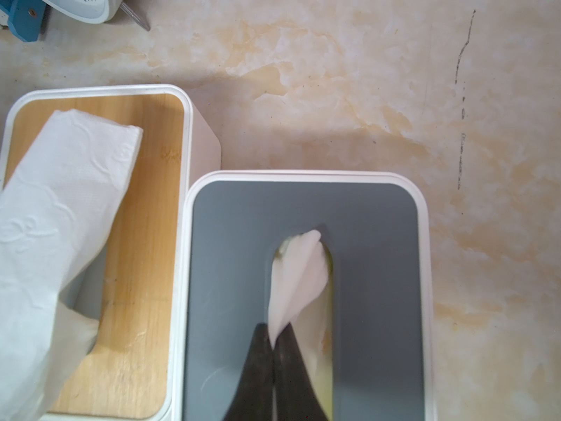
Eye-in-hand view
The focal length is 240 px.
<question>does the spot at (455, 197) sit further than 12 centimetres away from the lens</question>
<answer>yes</answer>
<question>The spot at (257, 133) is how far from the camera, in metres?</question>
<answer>0.198 metres</answer>
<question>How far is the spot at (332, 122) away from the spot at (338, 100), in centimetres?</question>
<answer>1.9 centimetres</answer>
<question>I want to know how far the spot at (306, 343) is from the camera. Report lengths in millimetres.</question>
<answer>96 millimetres</answer>
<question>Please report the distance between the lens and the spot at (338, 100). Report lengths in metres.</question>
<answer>0.199 metres</answer>
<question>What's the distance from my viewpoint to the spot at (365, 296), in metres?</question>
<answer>0.100 metres</answer>
